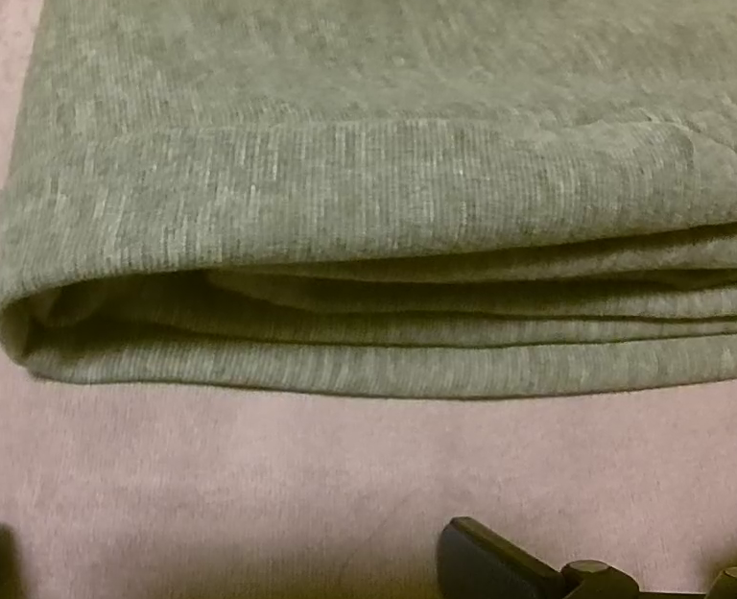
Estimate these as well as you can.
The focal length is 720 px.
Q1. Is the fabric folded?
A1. Yes, the fabric is folded in several layers.

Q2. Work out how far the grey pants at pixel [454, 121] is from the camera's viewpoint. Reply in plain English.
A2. The camera is 148 millimeters from the grey pants at pixel [454, 121].

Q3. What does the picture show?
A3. A folded grey-green piece of fabric lies on a pinkish surface, with black gripper parts at the bottom edge.

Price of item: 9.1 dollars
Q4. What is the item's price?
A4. The item's price is 9.1 dollars.

